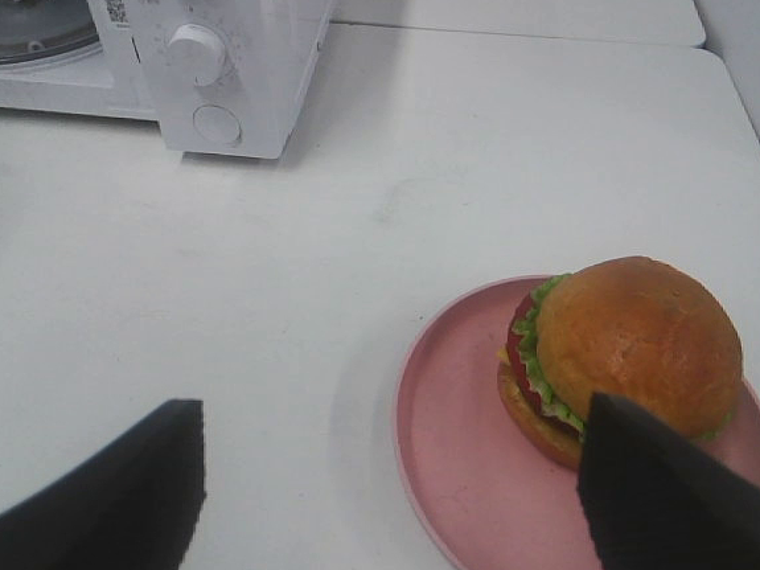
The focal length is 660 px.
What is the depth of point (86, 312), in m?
0.439
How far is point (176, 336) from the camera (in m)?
0.428
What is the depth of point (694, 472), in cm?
8.9
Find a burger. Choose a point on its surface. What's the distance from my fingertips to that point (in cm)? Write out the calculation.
Where the fingertips would meet: pixel (394, 444), depth ≈ 12.0 cm
Burger: pixel (639, 331), depth ≈ 30.5 cm
Forward = object depth − fingertip depth = 30.5 − 12.0 = 18.5 cm
Right of the fingertips ≈ 11.3 cm
Down from the fingertips ≈ -0.5 cm
Distance = √(forward² + right² + down²) = √(18.5² + 11.3² + (-0.5)²) = 21.7 cm
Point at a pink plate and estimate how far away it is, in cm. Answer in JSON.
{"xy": [460, 472], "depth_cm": 36.6}
